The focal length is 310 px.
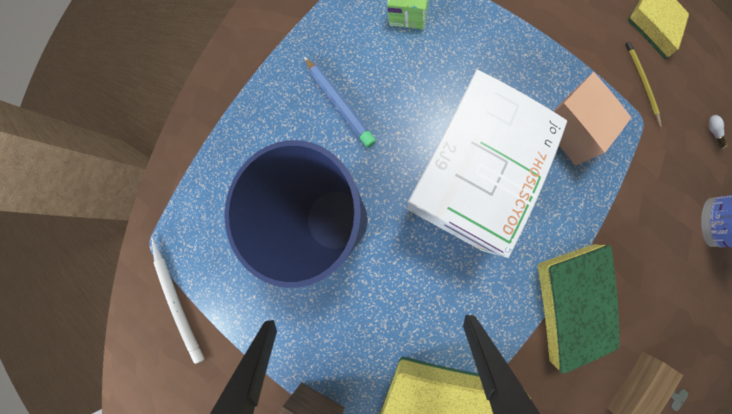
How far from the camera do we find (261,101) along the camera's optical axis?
10.92 inches

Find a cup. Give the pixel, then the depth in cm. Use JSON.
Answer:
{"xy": [293, 214], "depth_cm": 23.1}

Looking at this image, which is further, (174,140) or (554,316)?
(174,140)

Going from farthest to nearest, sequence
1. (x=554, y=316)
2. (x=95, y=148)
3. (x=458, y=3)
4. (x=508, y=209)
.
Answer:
(x=95, y=148)
(x=458, y=3)
(x=554, y=316)
(x=508, y=209)

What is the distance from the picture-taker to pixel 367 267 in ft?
0.821

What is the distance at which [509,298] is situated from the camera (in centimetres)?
23.1

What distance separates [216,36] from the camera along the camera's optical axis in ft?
0.973

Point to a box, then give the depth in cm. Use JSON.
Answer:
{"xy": [489, 166], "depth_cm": 17.0}

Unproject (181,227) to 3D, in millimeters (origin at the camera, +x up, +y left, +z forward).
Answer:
(-21, 192, 281)

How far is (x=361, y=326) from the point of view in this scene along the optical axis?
24.7 centimetres

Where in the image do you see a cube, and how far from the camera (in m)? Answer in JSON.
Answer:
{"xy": [590, 120], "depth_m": 0.184}

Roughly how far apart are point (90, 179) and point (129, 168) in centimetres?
18.3

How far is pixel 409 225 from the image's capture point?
248 millimetres

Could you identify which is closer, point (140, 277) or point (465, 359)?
point (465, 359)

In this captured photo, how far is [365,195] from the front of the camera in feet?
0.837

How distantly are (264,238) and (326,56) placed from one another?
18.8 cm

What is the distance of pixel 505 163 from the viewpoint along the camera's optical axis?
16.9cm

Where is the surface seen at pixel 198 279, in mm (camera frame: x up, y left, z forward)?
(-73, 170, 273)

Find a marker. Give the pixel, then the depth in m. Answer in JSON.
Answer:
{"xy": [176, 305], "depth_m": 0.264}

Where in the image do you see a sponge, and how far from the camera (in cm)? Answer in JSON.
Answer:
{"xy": [580, 306], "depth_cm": 19.3}

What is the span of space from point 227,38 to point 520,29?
0.320 metres

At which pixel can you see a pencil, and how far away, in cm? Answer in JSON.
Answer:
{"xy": [341, 104], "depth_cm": 25.4}

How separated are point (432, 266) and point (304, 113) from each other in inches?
6.93
